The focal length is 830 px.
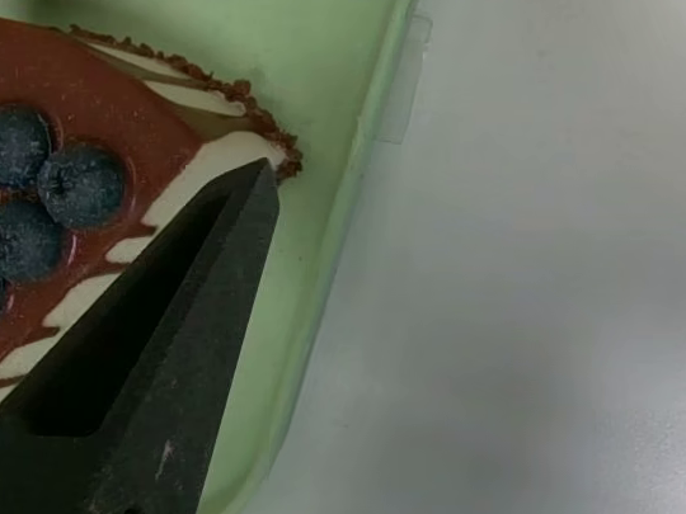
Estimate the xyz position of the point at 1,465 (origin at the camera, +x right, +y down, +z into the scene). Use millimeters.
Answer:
(-27, 17, 75)

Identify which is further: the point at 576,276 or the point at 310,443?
the point at 310,443

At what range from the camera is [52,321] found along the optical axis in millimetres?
179

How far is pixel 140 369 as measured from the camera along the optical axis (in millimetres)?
85

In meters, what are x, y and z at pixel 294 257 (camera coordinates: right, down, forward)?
(-0.011, 0.000, 0.206)

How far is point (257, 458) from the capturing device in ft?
0.685

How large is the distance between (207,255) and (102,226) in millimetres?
73

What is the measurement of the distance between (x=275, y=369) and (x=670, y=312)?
0.095 m

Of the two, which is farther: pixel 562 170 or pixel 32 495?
pixel 562 170

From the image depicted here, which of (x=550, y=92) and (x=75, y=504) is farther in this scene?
(x=550, y=92)

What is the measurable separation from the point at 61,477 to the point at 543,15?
0.152m

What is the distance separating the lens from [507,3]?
189 mm

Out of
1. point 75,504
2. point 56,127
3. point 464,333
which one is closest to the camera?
point 75,504

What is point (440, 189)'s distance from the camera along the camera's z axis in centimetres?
19.6

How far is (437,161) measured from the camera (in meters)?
0.196

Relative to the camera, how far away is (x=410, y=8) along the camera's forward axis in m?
0.192

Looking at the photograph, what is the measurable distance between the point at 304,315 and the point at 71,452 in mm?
129

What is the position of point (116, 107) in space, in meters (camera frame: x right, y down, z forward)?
(-0.042, -0.029, 0.168)

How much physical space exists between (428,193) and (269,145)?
0.125 feet

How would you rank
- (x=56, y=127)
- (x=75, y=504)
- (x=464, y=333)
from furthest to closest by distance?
(x=464, y=333) > (x=56, y=127) > (x=75, y=504)

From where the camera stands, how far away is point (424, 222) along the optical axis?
19.7 cm

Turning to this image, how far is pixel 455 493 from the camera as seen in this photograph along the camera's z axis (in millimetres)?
197
